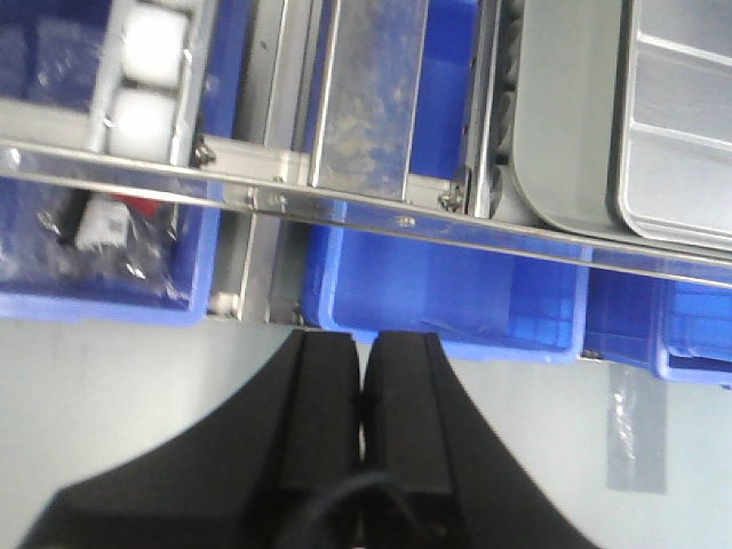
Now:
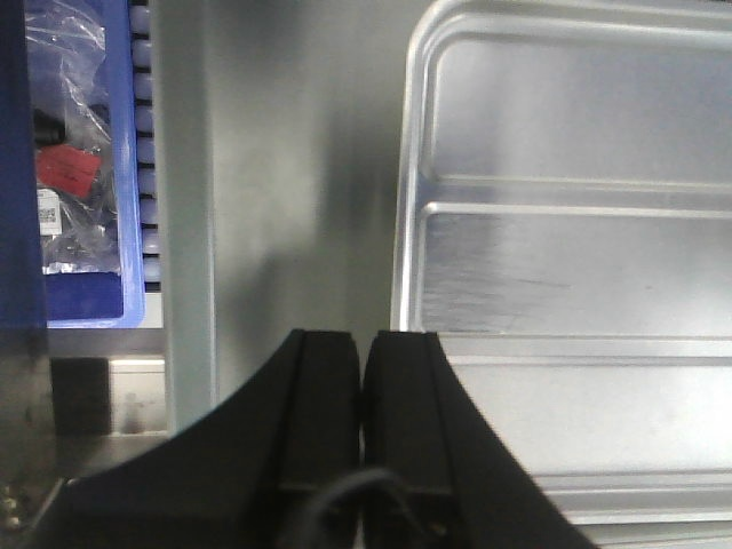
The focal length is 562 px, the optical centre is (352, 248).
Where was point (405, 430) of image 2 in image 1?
on the gripper
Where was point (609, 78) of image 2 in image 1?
out of view
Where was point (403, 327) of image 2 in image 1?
[640, 118]
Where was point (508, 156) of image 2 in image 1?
[694, 36]
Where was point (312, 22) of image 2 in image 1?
out of view
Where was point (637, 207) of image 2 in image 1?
out of view
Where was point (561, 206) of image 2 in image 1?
[721, 69]
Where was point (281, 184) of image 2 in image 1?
[570, 32]
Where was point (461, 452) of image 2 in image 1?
on the gripper
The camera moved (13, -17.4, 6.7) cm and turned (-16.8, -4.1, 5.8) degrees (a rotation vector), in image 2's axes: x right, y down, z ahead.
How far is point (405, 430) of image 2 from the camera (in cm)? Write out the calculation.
Same point in image 1: it moves with the camera, so can't triangulate
Estimated depth ≈ 8.1 cm
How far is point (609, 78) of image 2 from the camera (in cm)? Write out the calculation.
Same point in image 1: out of view, so can't triangulate
Estimated depth ≈ 15.7 cm
